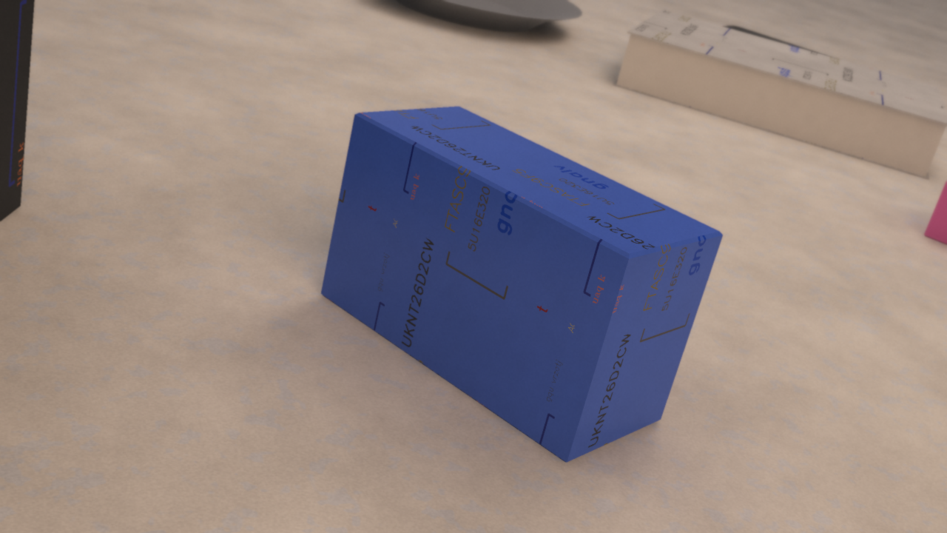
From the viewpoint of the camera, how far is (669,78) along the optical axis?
2.105 ft

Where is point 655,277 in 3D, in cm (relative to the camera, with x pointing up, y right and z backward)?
(-0.2, 4.2, -25.4)

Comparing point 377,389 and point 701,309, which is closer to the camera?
point 377,389

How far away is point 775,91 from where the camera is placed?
2.052 feet

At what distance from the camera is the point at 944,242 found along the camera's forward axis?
1.651ft

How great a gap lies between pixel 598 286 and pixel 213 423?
91 millimetres

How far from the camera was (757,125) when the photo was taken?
634 millimetres

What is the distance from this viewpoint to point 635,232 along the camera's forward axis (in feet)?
0.837

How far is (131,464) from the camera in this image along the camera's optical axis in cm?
22.5

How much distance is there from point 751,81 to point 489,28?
0.589ft

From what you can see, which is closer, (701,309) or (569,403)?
(569,403)

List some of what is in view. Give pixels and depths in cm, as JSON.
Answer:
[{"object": "book", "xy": [786, 91], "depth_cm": 62.4}]

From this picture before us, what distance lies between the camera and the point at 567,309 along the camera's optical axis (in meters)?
0.255

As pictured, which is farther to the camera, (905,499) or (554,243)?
(905,499)

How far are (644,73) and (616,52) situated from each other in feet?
0.352

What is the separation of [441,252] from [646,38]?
39.5cm

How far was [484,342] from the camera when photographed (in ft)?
0.898

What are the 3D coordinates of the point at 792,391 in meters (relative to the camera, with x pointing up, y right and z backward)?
(-0.037, 0.094, -0.327)
